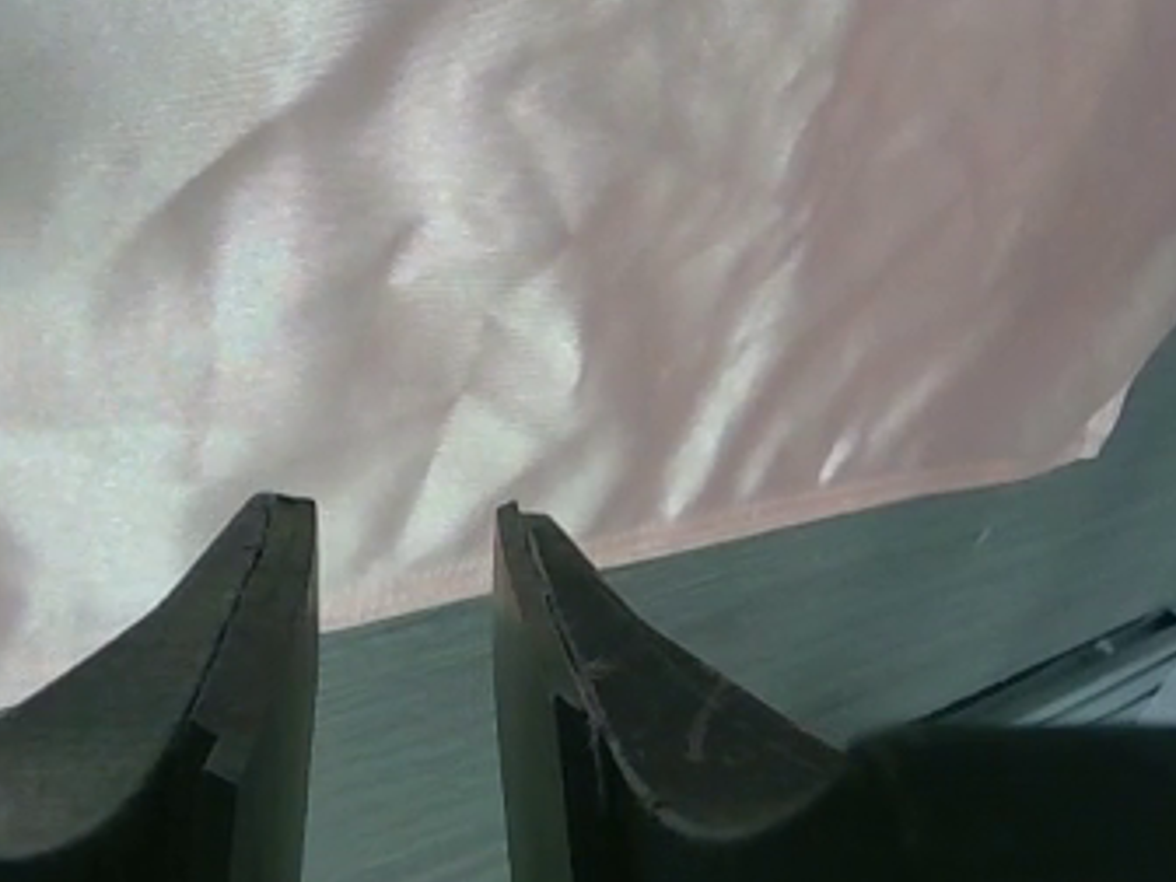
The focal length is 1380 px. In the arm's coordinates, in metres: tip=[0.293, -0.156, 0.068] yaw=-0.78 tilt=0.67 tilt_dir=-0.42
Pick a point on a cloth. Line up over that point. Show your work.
Cloth: at (26, 33)
Going straight down, the gripper lands at: (140, 275)
Gap right in the picture ≈ -0.011 m
Gap up in the picture ≈ 0.038 m
Picture right, in the arm's axes = (cos(yaw), sin(yaw)) = (cos(-0.78), sin(-0.78)) = (0.711, -0.703)
Picture up, in the arm's axes = (-sin(yaw), cos(yaw)) = (0.703, 0.711)
Move = gap right * picture right + gap up * picture up = -0.011 * (0.711, -0.703) + 0.038 * (0.703, 0.711) = (0.019, 0.035) m
Goal = tip + move = (0.293, -0.156) + (0.019, 0.035) = (0.312, -0.121) m
Length of the move = sqrt(0.019^2 + 0.035^2) = 0.040 m
Lined up to begin with (within 0.02 m)? 0.040 >= 0.02, so no
